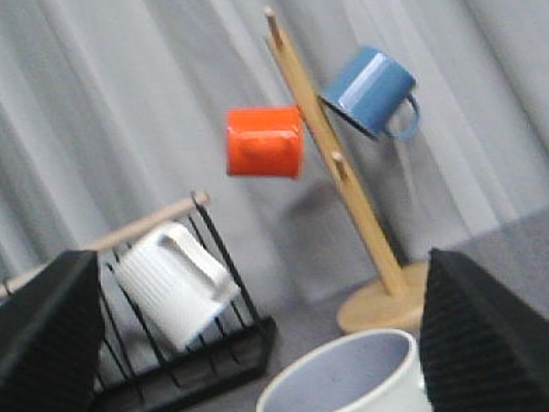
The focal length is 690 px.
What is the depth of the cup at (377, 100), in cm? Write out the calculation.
Real size ~ 7.3 cm
Edge pixels: (356, 126), (404, 68)
Apparent size = sqrt((404 - 356)**2 + (126 - 68)**2) = 75 px
Distance from the camera = focal length * real size / apparent size = 690 * 7.3 / 75 = 67.2 cm
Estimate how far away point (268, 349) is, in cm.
70.3
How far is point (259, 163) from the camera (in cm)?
67.1
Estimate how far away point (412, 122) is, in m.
0.715
